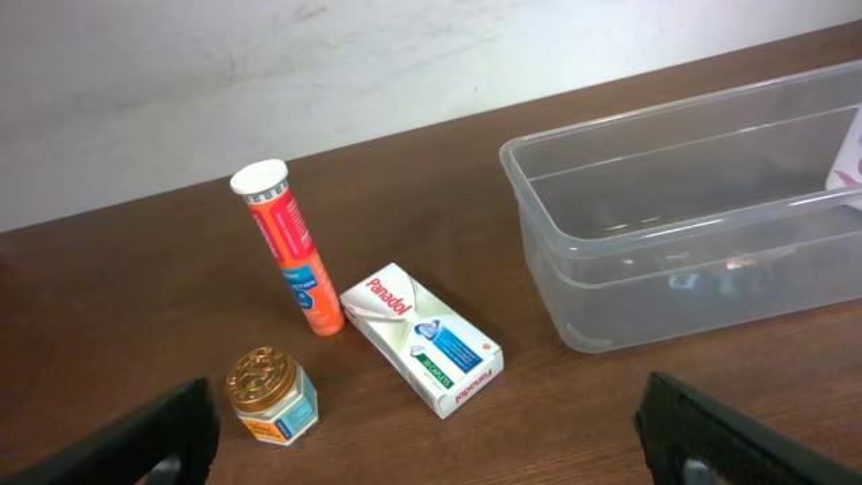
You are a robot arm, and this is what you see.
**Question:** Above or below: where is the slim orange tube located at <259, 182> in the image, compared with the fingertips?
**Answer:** above

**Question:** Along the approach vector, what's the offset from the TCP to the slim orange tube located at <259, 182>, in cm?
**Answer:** 17

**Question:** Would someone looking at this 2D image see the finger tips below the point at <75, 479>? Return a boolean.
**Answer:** false

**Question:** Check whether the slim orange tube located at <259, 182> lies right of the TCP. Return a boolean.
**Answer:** false

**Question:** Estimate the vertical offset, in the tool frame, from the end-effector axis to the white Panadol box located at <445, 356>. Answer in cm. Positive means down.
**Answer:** 11

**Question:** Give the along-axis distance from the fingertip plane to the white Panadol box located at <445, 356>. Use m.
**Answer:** 0.14

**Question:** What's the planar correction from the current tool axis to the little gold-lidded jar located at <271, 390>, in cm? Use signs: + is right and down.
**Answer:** (-9, 11)

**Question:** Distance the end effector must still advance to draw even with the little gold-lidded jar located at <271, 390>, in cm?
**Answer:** 11

